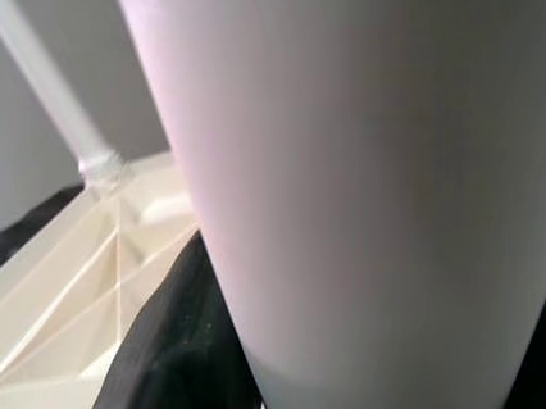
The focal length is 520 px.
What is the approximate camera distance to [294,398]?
0.208 feet

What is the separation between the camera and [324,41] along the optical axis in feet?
0.138

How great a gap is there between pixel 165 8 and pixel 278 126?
0.015m

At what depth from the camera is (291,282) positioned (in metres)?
0.055

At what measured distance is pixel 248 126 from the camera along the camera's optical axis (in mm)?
50

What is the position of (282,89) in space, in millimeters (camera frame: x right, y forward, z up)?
(1, 46, 10)

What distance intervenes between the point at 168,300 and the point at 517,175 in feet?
0.144

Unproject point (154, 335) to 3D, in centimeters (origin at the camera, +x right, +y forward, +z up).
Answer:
(-1.4, 6.3, -1.5)

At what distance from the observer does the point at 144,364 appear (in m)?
0.061

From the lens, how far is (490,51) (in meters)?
0.042

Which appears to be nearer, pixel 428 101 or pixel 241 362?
pixel 428 101

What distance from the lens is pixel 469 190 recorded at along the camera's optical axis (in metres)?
0.050

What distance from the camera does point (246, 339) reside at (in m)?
0.063

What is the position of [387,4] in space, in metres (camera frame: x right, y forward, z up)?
(0.009, 0.039, 0.016)

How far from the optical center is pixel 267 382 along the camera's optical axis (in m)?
0.066

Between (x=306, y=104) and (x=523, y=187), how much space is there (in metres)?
0.025

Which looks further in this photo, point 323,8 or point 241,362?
point 241,362

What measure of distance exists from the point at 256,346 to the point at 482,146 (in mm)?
34
